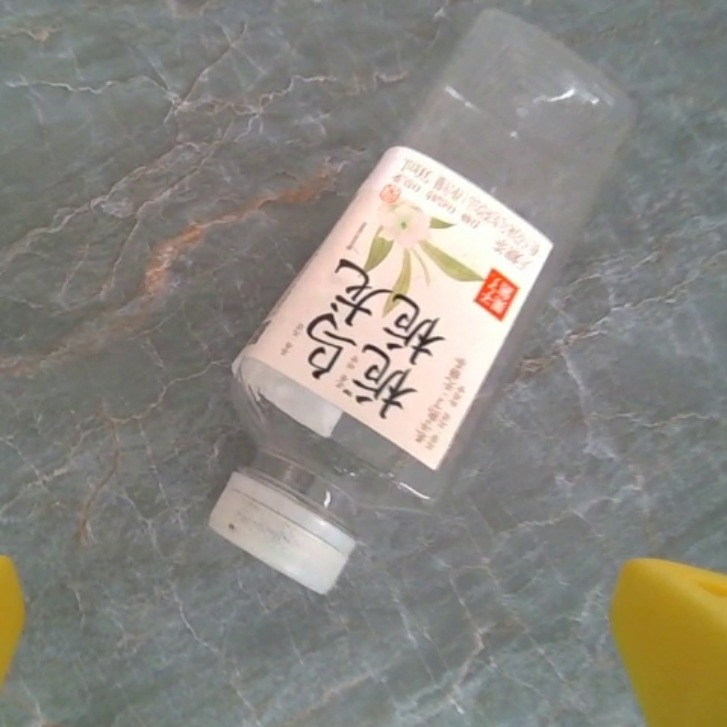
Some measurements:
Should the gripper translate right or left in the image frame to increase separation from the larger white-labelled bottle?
Left
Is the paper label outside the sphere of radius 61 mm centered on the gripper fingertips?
Yes
